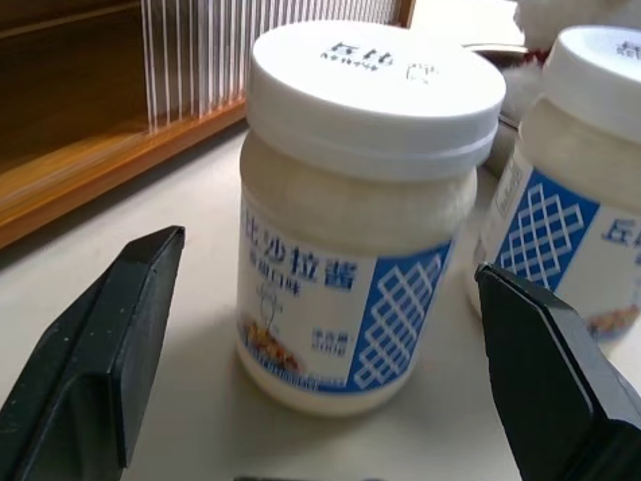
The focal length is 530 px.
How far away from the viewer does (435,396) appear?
17.1 cm

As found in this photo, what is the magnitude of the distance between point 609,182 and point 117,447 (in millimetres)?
136

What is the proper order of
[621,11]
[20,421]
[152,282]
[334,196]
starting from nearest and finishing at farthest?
[20,421] < [152,282] < [334,196] < [621,11]

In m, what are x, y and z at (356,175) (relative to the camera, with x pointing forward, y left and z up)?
(0.113, -0.007, 0.014)

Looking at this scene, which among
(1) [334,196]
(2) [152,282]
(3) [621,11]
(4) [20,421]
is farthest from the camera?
(3) [621,11]

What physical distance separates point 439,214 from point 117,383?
81mm

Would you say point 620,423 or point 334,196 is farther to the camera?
point 334,196

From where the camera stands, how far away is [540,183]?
0.16m

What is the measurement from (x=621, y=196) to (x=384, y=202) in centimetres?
7.4

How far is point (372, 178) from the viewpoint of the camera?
0.370 feet

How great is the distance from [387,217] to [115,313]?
63 mm

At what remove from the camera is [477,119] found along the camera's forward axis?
11.1 cm

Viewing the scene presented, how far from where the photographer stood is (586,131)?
0.15 metres

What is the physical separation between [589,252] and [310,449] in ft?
0.33

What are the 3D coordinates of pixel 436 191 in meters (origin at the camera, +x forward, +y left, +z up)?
(0.121, -0.026, 0.011)

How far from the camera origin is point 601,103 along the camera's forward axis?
140mm

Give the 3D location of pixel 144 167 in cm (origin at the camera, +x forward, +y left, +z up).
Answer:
(23.7, 8.0, 3.3)

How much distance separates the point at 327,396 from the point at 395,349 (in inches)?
0.93

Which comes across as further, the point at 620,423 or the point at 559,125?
the point at 559,125

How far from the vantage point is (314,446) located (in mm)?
152

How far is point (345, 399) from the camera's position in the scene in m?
0.15

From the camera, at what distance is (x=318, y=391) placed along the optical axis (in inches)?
5.91

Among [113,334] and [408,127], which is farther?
[408,127]
